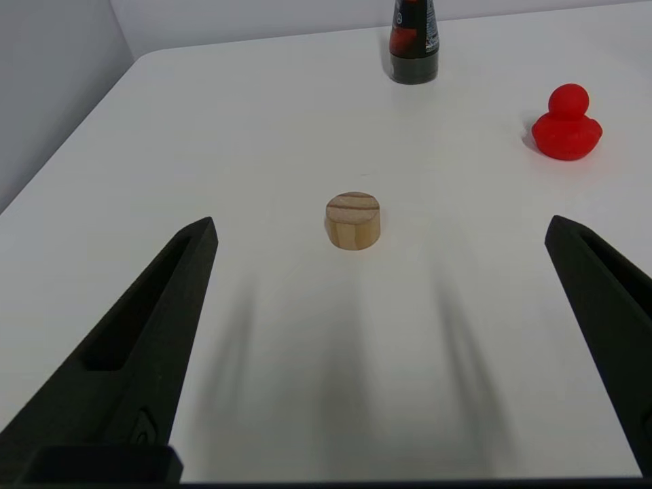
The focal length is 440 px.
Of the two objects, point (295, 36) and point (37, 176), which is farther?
point (295, 36)

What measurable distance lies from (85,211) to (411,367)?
26.3 centimetres

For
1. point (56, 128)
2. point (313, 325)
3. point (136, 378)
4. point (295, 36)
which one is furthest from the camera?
point (295, 36)

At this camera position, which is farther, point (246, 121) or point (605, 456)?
point (246, 121)

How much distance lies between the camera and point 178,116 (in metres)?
0.433

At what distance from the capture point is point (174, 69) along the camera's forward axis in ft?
1.742

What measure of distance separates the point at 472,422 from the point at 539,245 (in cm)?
12.0

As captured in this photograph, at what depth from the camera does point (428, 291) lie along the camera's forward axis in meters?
0.232

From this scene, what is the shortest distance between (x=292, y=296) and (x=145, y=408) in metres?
0.166

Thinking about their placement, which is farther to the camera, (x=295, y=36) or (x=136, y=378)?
(x=295, y=36)

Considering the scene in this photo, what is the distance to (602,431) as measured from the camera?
0.166m

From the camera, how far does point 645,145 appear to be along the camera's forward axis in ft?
1.008

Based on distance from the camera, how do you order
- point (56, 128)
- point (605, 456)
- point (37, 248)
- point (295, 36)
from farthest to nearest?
1. point (295, 36)
2. point (56, 128)
3. point (37, 248)
4. point (605, 456)

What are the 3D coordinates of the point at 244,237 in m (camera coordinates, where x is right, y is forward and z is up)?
(-0.052, 0.285, 0.004)

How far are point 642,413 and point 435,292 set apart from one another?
6.06 inches

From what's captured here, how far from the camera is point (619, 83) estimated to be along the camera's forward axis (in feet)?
1.259

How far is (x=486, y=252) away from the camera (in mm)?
247

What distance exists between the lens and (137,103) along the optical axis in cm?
46.9

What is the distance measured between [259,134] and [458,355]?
0.875 ft

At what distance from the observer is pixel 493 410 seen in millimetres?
179

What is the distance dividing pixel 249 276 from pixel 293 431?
99 mm

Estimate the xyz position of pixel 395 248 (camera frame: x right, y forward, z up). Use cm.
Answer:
(4.2, 26.0, -0.2)

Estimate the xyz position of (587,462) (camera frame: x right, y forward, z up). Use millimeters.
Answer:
(100, 159, -83)
